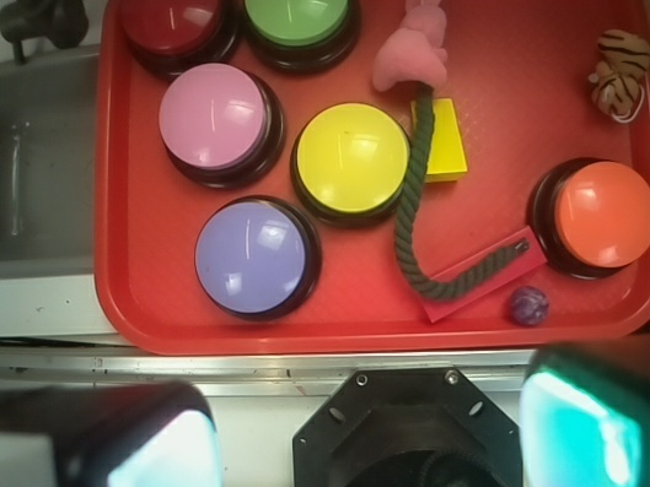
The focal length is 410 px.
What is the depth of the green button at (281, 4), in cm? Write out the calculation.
Actual span: about 6.9 cm
Endpoints: (246, 4), (347, 4)
Span in the image = 347 - 246 = 101 px
Depth = focal length * actual span / span in the image = 410 * 6.9 / 101 = 28.0 cm
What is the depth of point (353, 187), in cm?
26.3
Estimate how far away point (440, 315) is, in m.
0.28
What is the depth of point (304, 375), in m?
0.29
